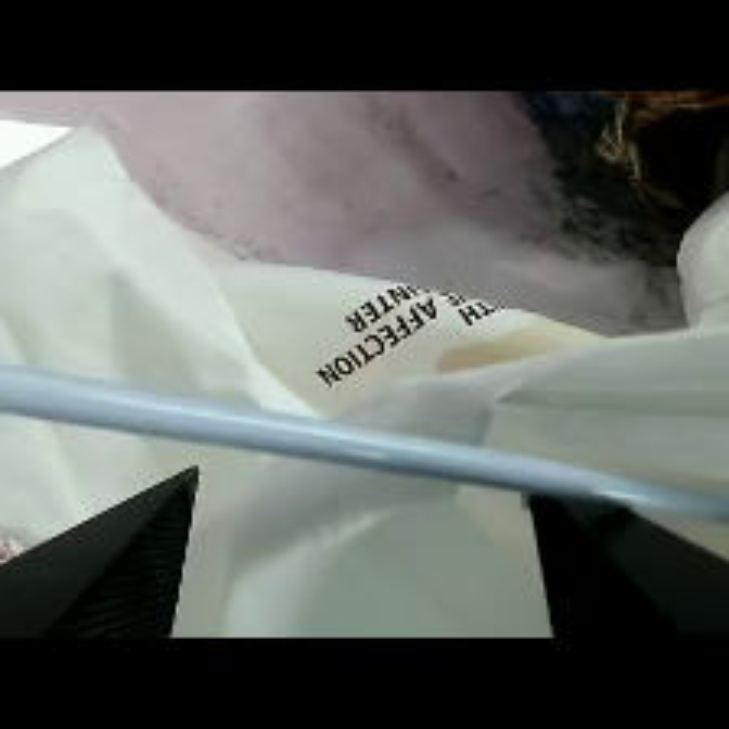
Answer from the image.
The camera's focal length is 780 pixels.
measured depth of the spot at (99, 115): 18.4in
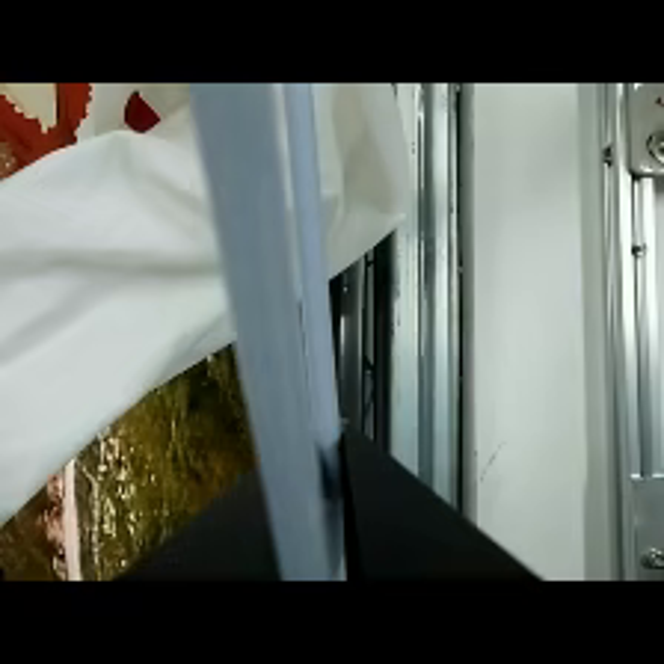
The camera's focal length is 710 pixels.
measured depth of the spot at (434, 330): 14.8in
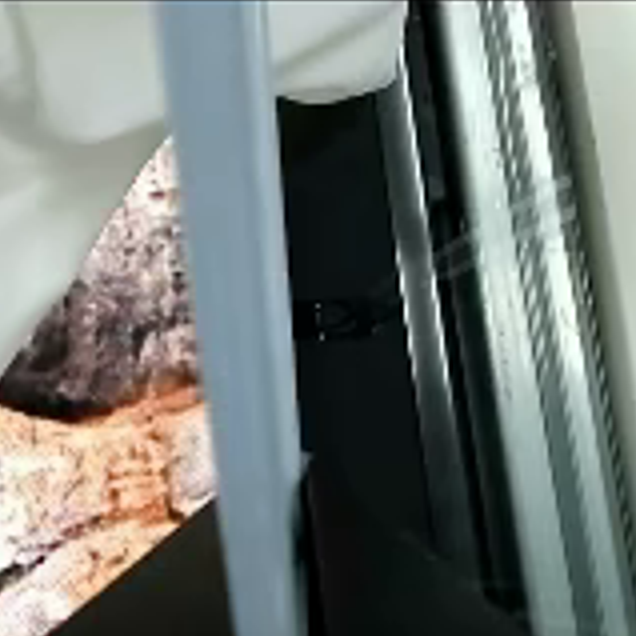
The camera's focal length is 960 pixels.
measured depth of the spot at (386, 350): 12.2in
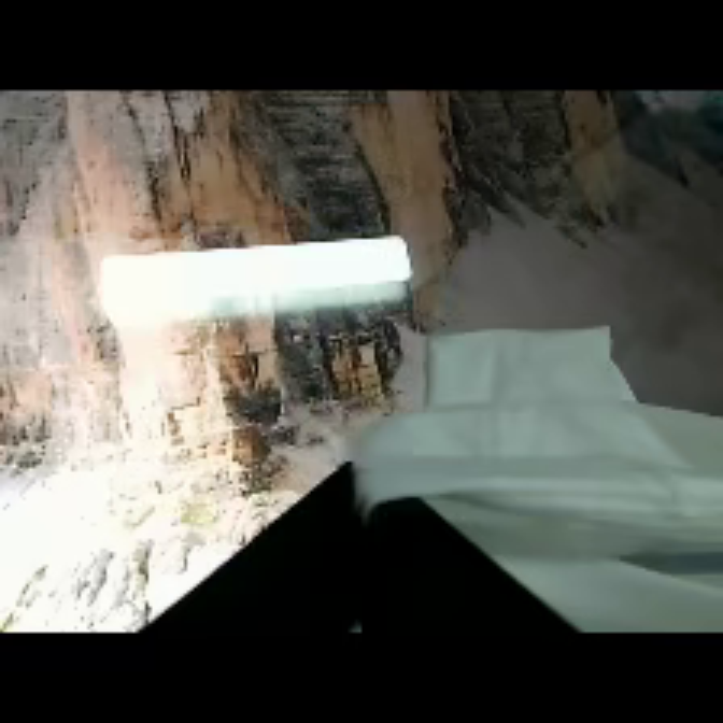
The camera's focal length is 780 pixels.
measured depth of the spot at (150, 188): 23.1in
